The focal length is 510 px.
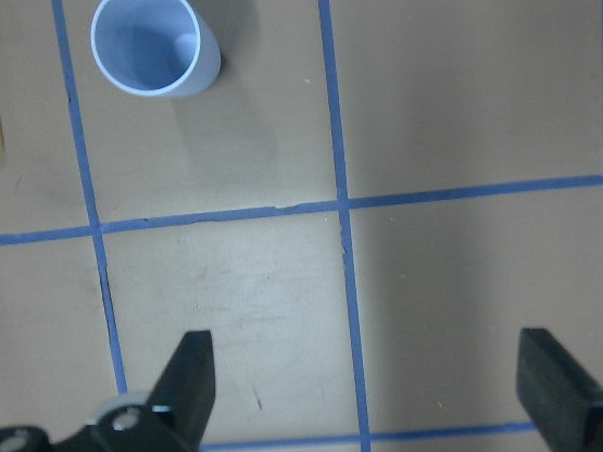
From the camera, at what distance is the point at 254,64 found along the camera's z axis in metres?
0.453

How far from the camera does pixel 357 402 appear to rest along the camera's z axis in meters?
0.498

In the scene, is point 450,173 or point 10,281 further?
point 10,281

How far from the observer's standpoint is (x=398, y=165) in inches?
17.87

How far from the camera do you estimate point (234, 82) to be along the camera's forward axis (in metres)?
0.458

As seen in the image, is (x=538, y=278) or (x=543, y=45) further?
(x=538, y=278)

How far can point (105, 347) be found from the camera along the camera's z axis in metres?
0.516

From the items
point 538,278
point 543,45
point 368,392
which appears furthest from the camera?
point 368,392

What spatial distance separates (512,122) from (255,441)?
393 mm

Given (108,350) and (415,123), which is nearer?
(415,123)

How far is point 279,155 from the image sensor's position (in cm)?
46.4

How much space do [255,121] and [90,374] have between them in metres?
0.303

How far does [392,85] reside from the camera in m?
0.442

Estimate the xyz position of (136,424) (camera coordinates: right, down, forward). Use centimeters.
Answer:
(-3.2, 3.8, 10.0)

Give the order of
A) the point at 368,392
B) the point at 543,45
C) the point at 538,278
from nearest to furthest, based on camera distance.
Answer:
the point at 543,45 < the point at 538,278 < the point at 368,392

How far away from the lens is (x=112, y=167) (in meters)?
0.483

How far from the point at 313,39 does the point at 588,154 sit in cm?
26.3

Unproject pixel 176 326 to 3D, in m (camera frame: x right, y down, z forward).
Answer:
(-0.121, 0.098, 0.504)

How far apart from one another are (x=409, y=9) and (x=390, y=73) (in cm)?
5.6

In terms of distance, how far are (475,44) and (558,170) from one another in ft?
0.439

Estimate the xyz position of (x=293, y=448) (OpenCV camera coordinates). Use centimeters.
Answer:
(-0.7, 22.2, 51.4)

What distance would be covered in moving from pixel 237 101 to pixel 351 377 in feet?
0.926

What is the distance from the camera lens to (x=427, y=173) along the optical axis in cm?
45.3
